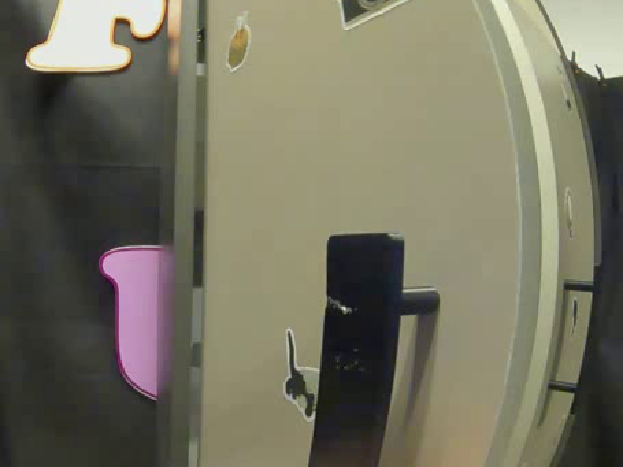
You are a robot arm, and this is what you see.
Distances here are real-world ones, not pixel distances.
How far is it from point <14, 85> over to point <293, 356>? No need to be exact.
About 685 millimetres.
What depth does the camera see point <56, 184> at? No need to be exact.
About 591 millimetres.
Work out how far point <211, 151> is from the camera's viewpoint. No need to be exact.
About 300 millimetres.
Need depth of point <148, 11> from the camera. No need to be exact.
About 653 millimetres.
